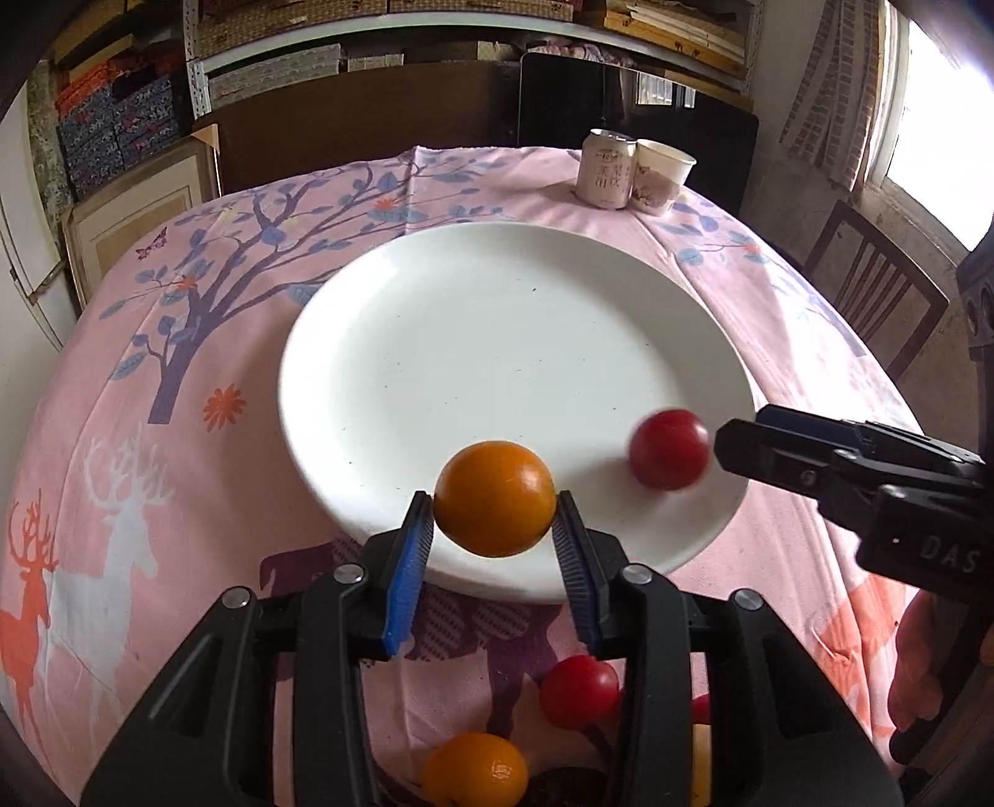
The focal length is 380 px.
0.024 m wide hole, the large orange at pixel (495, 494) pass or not nope
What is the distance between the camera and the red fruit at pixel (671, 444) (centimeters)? Close to 15.4 cm.
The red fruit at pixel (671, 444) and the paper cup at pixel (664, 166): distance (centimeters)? 35.9 cm or so.
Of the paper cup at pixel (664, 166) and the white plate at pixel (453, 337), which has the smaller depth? That's the white plate.
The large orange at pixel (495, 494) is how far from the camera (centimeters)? Looks like 10.3 cm.
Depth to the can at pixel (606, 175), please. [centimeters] The depth is 35.5 cm.
